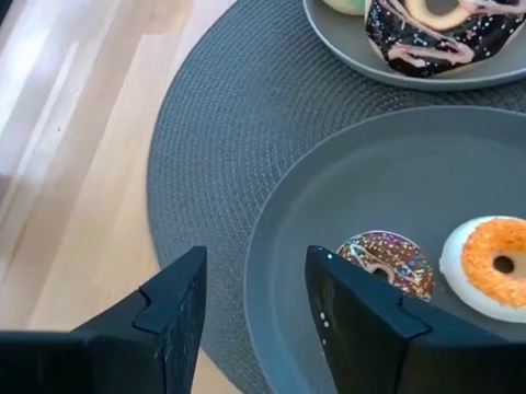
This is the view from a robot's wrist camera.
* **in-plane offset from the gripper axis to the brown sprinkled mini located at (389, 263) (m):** right by 0.081, down by 0.037
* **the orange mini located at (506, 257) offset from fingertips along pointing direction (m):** 0.053
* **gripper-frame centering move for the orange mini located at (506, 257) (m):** right by 0.131, down by 0.028
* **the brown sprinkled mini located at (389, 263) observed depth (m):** 0.182
